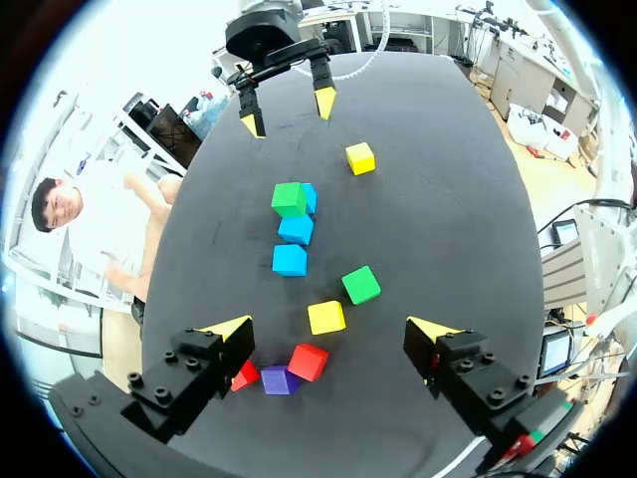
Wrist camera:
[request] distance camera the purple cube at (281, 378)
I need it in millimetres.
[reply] ~182 mm.
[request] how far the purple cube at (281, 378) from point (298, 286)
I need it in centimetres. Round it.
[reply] ~11 cm.
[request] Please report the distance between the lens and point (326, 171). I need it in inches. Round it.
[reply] ~12 in.
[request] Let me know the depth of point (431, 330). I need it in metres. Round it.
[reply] ~0.08 m.
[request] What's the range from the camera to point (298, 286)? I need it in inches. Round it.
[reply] ~10 in.
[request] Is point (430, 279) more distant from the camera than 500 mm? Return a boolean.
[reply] False
